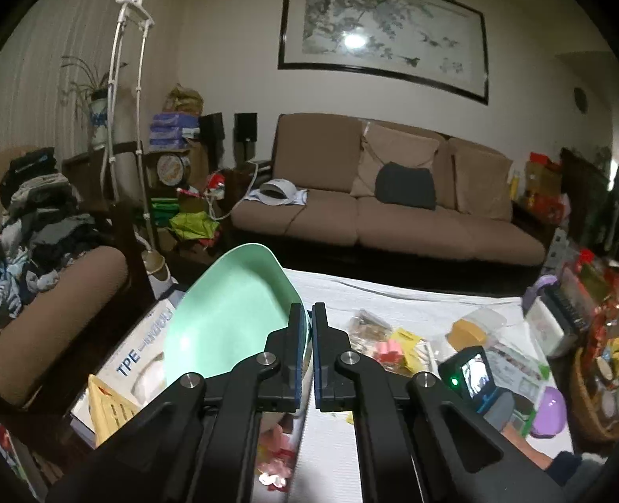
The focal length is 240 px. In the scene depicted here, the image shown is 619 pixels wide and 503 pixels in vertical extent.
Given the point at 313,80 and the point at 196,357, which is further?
the point at 313,80

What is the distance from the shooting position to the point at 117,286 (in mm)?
650

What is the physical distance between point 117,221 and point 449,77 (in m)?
2.283

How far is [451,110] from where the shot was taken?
1432 mm

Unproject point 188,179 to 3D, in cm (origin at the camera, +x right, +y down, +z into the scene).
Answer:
(-86.1, -51.4, 152.8)

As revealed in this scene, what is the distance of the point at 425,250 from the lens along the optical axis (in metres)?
1.062

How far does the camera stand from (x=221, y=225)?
1.297m

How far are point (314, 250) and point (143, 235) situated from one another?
94.7 centimetres

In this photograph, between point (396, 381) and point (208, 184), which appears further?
point (208, 184)

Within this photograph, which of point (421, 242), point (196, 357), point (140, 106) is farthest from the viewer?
point (140, 106)

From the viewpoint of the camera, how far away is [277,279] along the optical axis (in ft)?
0.535

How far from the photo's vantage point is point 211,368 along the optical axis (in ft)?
0.506

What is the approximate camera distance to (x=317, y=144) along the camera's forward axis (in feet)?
4.978

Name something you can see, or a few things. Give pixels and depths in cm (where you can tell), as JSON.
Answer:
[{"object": "mint green container", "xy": [229, 315], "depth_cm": 17.4}, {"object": "wicker basket", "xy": [589, 406]}, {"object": "brown sofa", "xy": [387, 216], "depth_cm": 118.4}, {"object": "yellow crate", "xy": [111, 406]}]

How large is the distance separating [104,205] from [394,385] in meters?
1.001

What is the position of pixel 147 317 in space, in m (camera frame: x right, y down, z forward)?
(-0.260, 0.107, 0.318)

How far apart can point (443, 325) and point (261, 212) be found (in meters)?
0.918

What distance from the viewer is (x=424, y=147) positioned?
1371 mm
